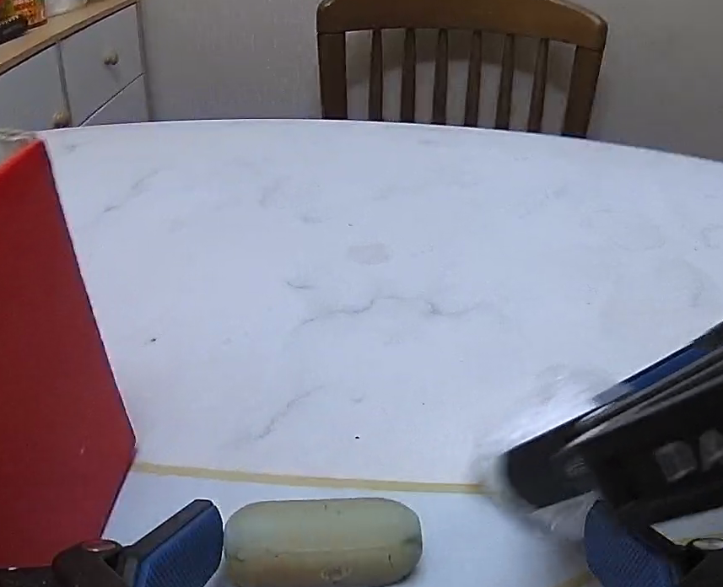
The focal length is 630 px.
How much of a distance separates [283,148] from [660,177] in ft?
0.809

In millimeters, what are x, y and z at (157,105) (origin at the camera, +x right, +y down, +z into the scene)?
(-381, -354, 1101)

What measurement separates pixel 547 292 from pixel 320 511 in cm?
15.9

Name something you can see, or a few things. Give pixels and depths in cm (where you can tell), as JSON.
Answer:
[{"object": "pale green oblong case", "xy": [325, 544], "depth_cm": 14.8}, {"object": "wooden chair", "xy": [461, 6], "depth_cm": 90.9}, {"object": "bag", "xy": [551, 390]}]

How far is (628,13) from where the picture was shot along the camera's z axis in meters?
0.949

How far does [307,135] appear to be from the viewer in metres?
0.416

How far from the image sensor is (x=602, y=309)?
0.262 m

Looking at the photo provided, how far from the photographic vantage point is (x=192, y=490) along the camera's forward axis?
185mm

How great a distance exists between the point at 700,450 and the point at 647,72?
111.6cm

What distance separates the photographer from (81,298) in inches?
6.23

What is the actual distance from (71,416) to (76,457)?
1.2cm

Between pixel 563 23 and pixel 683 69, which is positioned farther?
pixel 683 69

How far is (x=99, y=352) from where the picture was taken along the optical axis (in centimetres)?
16.9

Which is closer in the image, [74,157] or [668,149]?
[74,157]

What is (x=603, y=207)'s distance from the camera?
339 mm

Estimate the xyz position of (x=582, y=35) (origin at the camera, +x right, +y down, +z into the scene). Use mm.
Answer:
(333, -408, 879)

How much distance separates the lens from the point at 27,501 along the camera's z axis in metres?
0.131

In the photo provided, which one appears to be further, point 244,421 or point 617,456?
point 244,421
